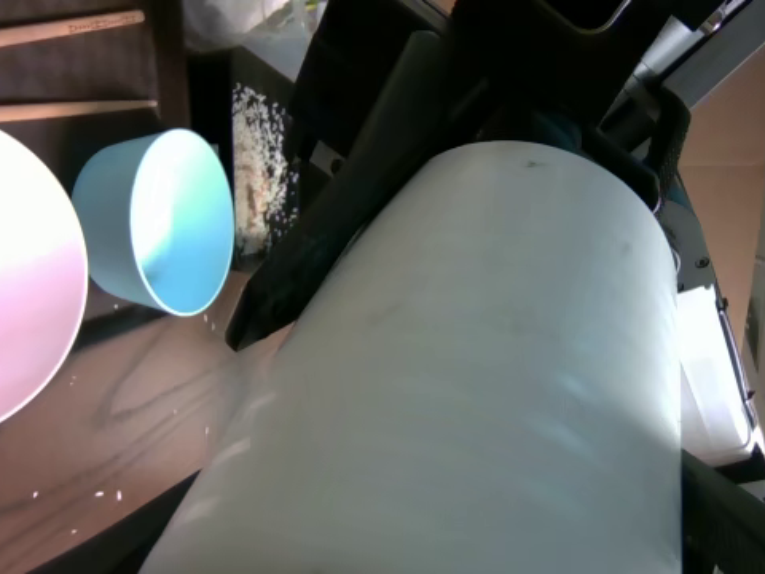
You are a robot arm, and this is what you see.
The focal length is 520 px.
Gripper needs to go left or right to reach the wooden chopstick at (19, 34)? Left.
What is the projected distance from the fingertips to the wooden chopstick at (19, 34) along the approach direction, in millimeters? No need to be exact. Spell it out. Two hundred nineteen millimetres.
